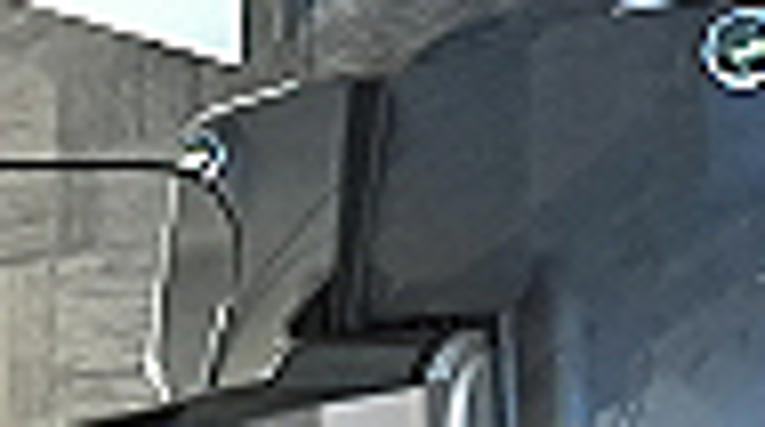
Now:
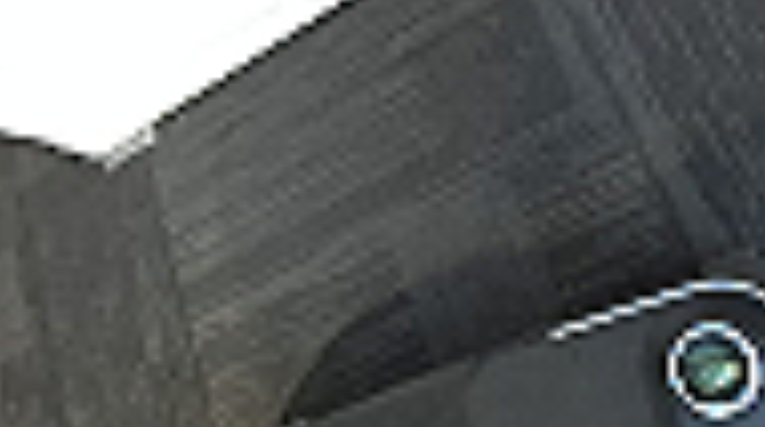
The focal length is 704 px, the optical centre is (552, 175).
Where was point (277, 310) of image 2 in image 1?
[387, 11]
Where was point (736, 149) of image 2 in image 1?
out of view
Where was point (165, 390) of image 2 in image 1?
[282, 63]
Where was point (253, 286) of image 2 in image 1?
out of view
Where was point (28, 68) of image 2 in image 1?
out of view
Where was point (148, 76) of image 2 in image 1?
out of view
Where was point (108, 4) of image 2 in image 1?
out of view
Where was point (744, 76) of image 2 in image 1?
out of view
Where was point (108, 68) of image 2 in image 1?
out of view
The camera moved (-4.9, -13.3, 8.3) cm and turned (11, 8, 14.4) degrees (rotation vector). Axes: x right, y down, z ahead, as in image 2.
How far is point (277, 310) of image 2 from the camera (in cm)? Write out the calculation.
Match in image 1: (387, 11)
Lens distortion: small
Without the rotation = (387, 11) rotated by (-11, -8, -14.4) degrees = (264, 203)
Shift in y = 203 − 310 = -107 px
Pixels from centre = 203 − 175 = 28 px
Depth = (focal length × move down − pixels from centre × move ahead) ÷ shift = (704 × (-13.3) − 28 × 8.3) ÷ (-107) = (-9363.2 − 232.4) ÷ (-107) = -9595.6 ÷ (-107) = 89.7 cm
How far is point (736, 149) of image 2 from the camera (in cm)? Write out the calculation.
Match in image 1: out of view, so can't triangulate
Depth ≈ 73.0 cm
